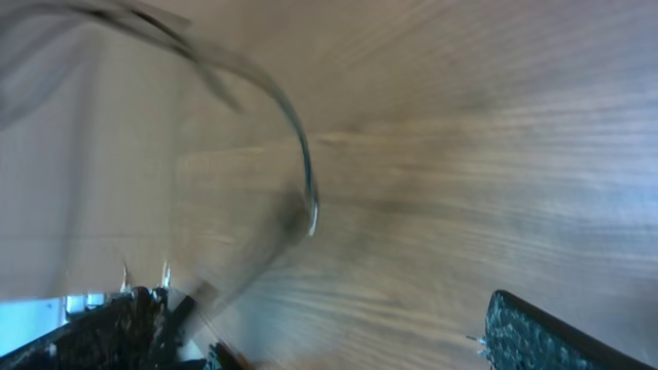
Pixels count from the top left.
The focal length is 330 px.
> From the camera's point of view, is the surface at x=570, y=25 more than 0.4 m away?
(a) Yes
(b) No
b
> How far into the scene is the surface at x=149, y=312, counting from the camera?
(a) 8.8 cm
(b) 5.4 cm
a
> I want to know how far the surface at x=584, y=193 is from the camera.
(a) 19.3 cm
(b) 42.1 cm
a
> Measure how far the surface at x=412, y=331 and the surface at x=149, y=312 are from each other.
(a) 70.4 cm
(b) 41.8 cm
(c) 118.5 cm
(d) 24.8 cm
d
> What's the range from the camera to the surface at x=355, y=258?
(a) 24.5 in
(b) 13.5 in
b
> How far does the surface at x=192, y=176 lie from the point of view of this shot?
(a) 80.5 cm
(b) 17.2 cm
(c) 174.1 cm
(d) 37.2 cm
a
